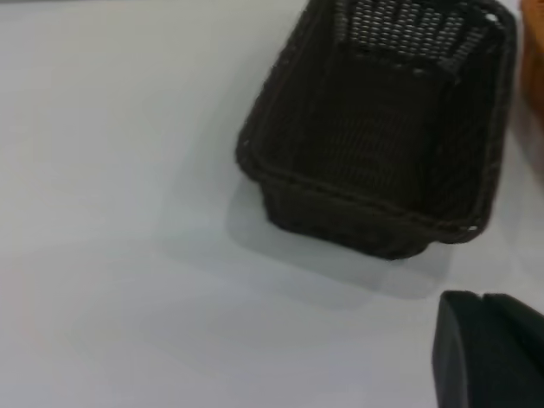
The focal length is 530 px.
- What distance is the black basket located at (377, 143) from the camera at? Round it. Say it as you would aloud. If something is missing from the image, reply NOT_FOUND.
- twenty-one inches
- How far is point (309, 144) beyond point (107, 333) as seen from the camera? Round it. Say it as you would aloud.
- four inches
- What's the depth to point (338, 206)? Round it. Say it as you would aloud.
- sixteen inches
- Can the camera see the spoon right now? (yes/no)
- no
